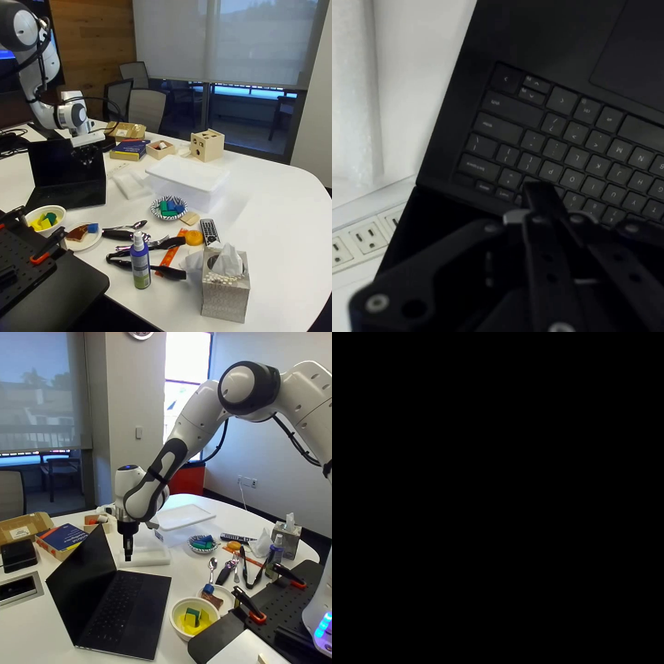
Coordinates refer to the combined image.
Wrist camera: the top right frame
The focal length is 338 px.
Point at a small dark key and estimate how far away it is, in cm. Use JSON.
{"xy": [463, 179], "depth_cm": 28.3}
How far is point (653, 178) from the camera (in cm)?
27.9
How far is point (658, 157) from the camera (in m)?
0.271
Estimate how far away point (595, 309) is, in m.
0.086
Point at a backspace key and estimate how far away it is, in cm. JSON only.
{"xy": [479, 166], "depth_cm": 27.9}
